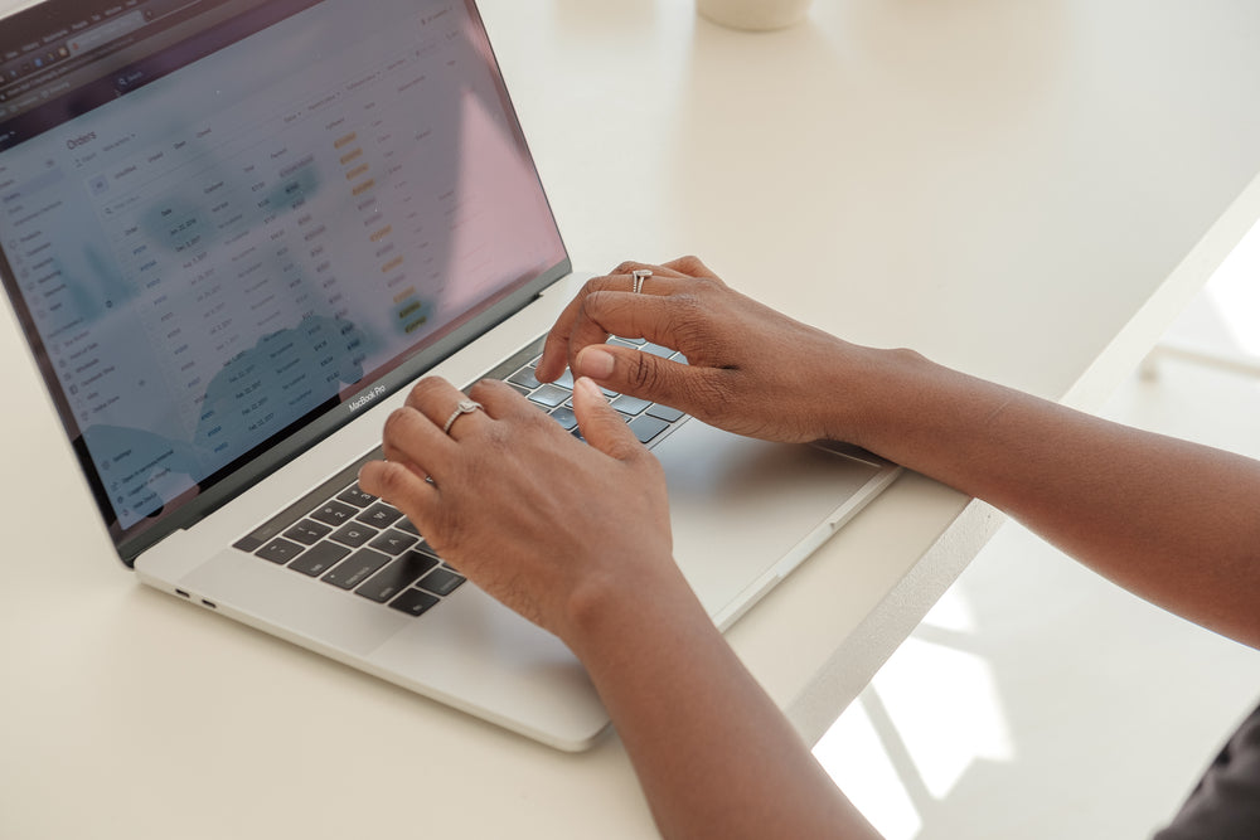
Query: What's the 3D distance the laptop keyboard seen at (x=384, y=534) to the keyboard key seen at (x=396, y=577), in mm? Number only.
Result: 29
